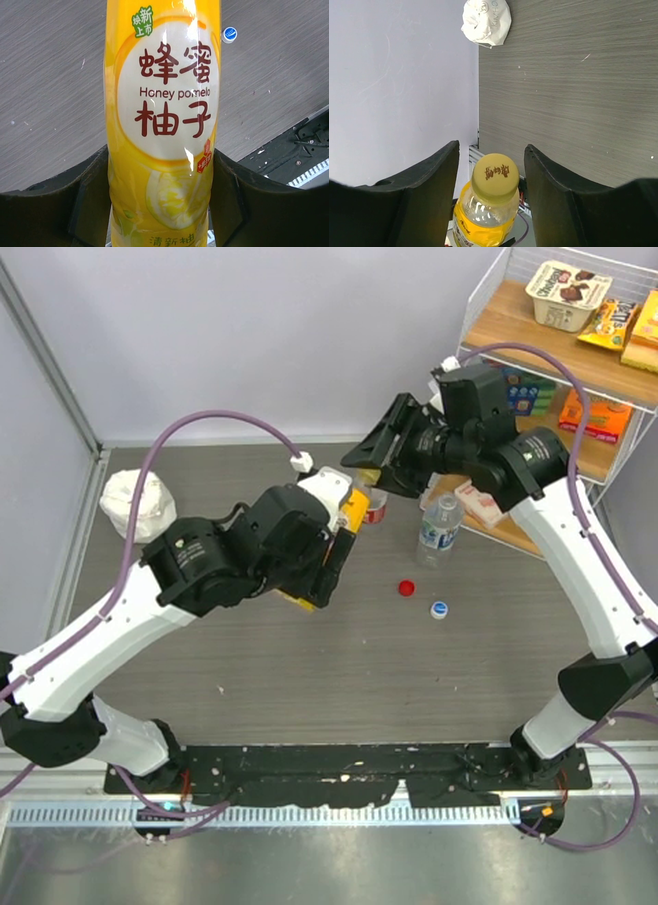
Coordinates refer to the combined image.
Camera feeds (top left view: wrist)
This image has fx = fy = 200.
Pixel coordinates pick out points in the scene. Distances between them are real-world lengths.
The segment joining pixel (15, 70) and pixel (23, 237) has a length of 51.4 centimeters.
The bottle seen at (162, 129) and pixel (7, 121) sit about 51.2 centimeters from each other.
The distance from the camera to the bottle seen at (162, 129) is 8.1 centimeters.
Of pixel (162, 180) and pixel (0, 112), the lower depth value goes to pixel (162, 180).
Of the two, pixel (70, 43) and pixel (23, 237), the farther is pixel (70, 43).
